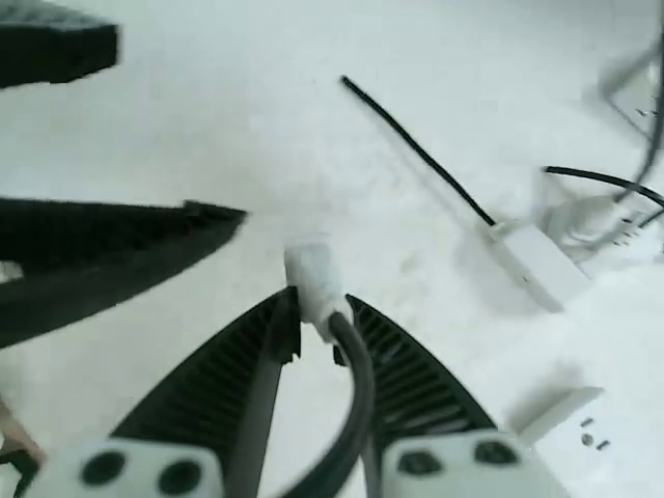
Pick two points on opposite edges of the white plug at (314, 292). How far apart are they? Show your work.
Actual size: about 1.3 cm
Opposite edges: (299, 299), (340, 282)
Size in the image = sqrt((340 - 299)^2 + (299 - 282)^2) = 44 px
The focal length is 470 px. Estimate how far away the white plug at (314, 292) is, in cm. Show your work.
Distance from the camera = focal length * actual size / size in the image = 470 * 1.3 / 44 = 13.9 cm
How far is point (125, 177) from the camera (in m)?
0.277
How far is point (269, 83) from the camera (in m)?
0.300
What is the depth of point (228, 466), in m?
0.076
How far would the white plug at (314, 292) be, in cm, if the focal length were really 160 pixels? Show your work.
Distance from the camera = focal length * actual size / size in the image = 160 * 1.3 / 44 = 4.7 cm
